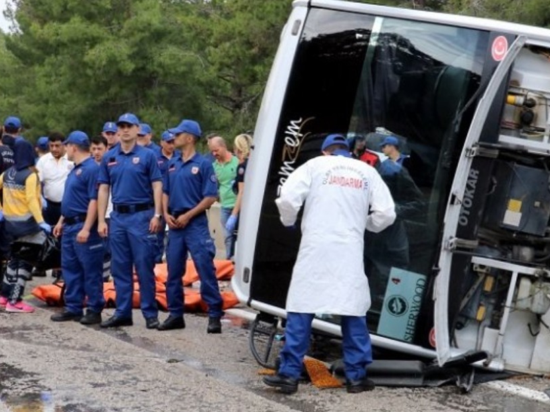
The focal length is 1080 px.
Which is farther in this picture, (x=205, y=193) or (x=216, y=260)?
(x=216, y=260)

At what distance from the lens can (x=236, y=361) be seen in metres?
8.11

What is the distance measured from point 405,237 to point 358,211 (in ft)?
1.68

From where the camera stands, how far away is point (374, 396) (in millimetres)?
7033

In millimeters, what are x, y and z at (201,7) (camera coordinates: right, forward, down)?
(-2217, 32771, -6036)

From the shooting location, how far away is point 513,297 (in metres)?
7.37

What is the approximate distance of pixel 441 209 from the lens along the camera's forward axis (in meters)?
7.27

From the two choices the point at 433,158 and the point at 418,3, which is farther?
the point at 418,3

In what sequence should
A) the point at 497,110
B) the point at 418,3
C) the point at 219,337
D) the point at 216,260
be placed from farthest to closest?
the point at 418,3, the point at 216,260, the point at 219,337, the point at 497,110

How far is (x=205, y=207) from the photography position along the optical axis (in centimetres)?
922

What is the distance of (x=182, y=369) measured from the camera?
7736 mm

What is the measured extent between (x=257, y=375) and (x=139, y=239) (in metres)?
2.20

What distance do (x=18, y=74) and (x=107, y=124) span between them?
2851 cm

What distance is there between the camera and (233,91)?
31605 mm

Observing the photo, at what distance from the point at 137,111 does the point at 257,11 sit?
7.46m

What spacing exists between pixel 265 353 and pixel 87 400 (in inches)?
74.4

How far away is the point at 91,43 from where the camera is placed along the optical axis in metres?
30.8

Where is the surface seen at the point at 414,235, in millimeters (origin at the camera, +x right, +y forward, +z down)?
(953, 7386, 205)

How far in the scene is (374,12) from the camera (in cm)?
745

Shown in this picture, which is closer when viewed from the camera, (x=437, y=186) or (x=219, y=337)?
(x=437, y=186)

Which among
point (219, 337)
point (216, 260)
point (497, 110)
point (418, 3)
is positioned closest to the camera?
point (497, 110)

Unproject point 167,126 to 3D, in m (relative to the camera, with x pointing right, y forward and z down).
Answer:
(-2.99, 30.03, -2.20)

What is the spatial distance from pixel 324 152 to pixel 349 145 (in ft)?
0.94
